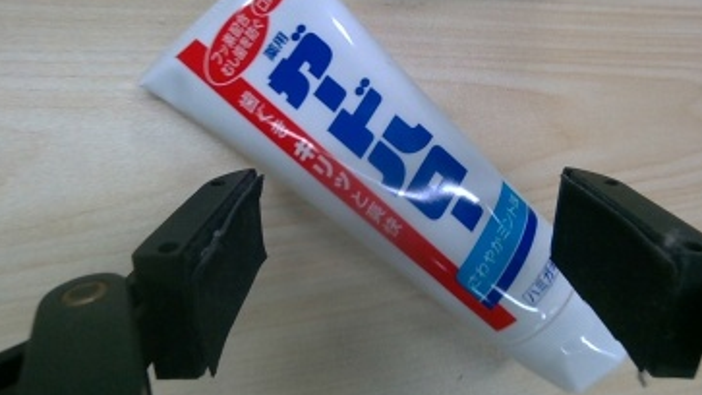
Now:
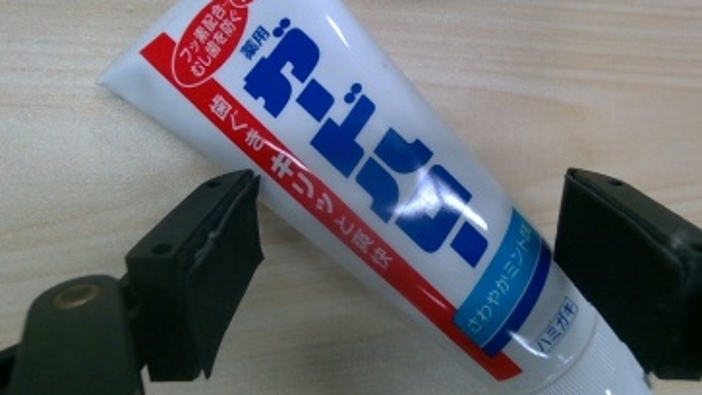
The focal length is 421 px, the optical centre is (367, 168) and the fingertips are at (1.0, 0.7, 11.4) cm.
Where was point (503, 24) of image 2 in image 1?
[488, 25]
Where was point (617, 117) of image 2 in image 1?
[593, 105]
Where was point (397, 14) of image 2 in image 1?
[394, 19]
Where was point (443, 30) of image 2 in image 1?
[435, 31]
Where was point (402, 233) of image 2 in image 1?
[410, 204]
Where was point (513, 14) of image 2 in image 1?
[496, 16]
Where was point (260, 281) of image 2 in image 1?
[281, 259]
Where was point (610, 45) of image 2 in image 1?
[583, 41]
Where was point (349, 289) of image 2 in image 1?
[361, 263]
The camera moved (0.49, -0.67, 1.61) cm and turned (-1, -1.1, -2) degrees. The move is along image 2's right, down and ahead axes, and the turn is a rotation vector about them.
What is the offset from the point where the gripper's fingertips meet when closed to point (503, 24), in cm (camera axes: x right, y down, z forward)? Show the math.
Match in image 1: (488, 25)
Lens distortion: small
Corrected for the turn = (488, 25) rotated by (1, 1.1, 2) degrees = (503, 20)
Disparity in y = 20 - 24 = -4 px, too small to triangulate
Depth ≈ 13.7 cm
Right of the camera = (x - centre x) · depth / focal length = (503 - 367) · 13.7 / 421 = 4.4 cm
Down from the camera = (y - centre y) · depth / focal length = (24 - 168) · 13.7 / 421 = -4.7 cm
From the fingertips = (right, down, depth) - fingertips = (4.4, -4.7, 13.7) - (1.0, 0.7, 11.4) = (3.4, -5.4, 2.3) cm
Between the fingers? no
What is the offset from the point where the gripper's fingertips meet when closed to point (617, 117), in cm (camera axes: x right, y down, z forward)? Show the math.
Match in image 1: (593, 105)
Lens distortion: small
Corrected for the turn = (593, 105) rotated by (1, 1.1, 2) degrees = (606, 105)
Disparity in y = 105 - 117 = -12 px
Pixels from centre = 105 - 168 = -63 px
Depth = (focal length · move down - pixels from centre · move ahead) / disparity = (421 · (-0.67) - (-63) · 1.61) / (-12) = (-282.07 - (-101.43)) / (-12) = -180.64 / (-12) = 15.1 cm
Right of the camera = (x - centre x) · depth / focal length = (617 - 367) · 15.1 / 421 = 9.0 cm
Down from the camera = (y - centre y) · depth / focal length = (117 - 168) · 15.1 / 421 = -1.8 cm
From the fingertips = (right, down, depth) - fingertips = (9.0, -1.8, 15.1) - (1.0, 0.7, 11.4) = (8.0, -2.5, 3.7) cm
Between the fingers? no
